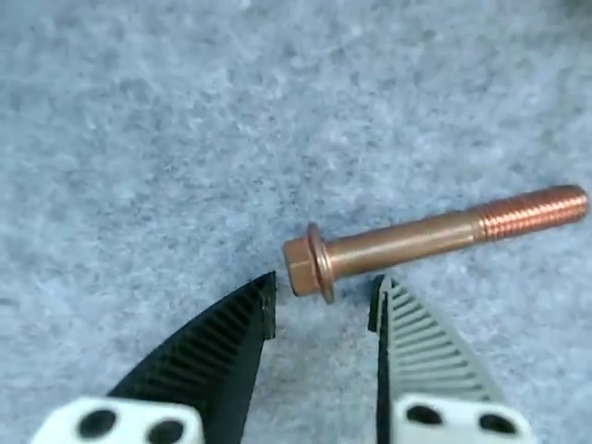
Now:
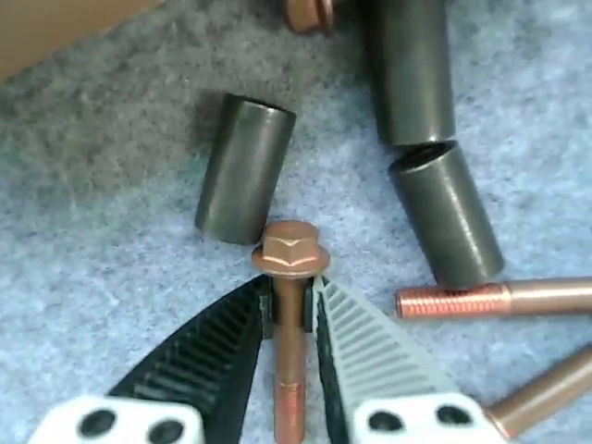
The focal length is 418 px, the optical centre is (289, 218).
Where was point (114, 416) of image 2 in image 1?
on the gripper
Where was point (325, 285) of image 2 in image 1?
moved
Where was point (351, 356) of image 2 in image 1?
moved
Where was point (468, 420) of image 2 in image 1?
on the gripper
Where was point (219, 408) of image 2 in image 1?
on the gripper
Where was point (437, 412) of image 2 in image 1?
on the gripper
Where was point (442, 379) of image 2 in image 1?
on the gripper
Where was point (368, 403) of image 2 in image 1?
on the gripper
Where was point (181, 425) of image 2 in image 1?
on the gripper
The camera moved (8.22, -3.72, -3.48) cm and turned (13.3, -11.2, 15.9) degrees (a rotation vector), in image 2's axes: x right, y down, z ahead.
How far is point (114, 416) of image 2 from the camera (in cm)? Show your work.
Same point in image 1: it moves with the camera, so can't triangulate
Estimated depth ~ 7.3 cm
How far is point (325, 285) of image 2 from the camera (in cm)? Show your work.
Same point in image 1: it moved, so can't triangulate
Estimated depth ~ 11.3 cm
